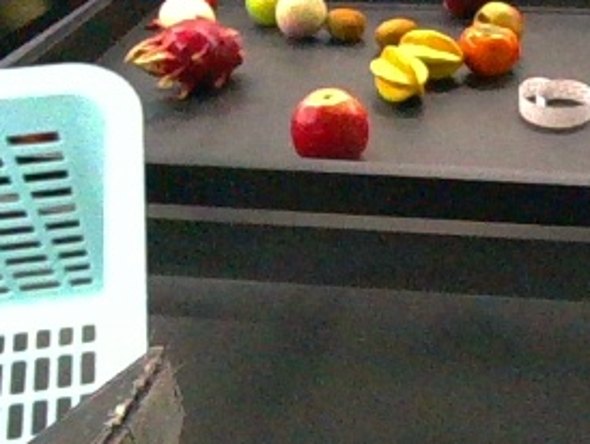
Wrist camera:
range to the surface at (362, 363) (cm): 76.8
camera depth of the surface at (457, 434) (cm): 68.5
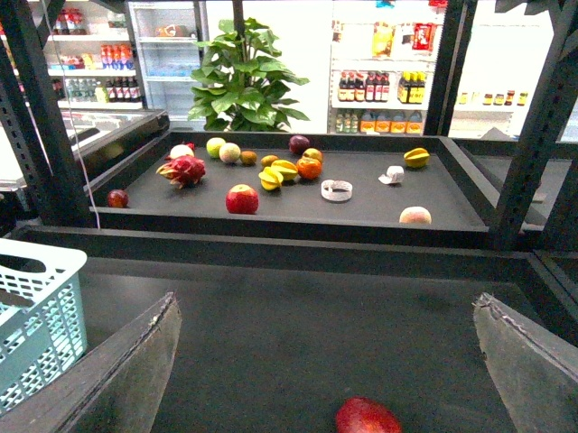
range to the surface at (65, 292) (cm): 54.7
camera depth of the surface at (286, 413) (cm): 54.1
